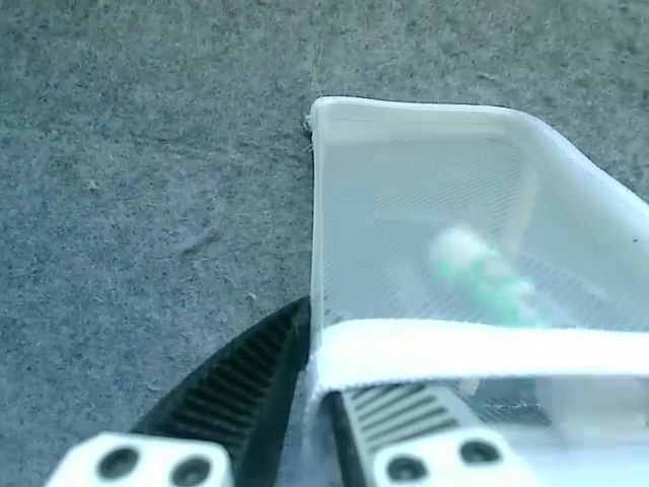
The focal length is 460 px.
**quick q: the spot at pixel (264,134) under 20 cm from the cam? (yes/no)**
no

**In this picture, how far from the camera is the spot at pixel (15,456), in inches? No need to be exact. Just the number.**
12

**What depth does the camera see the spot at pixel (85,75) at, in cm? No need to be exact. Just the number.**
28

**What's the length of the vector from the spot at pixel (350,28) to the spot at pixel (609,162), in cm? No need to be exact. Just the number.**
17

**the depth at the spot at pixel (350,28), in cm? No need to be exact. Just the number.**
27

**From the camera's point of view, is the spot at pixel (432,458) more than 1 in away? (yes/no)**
yes

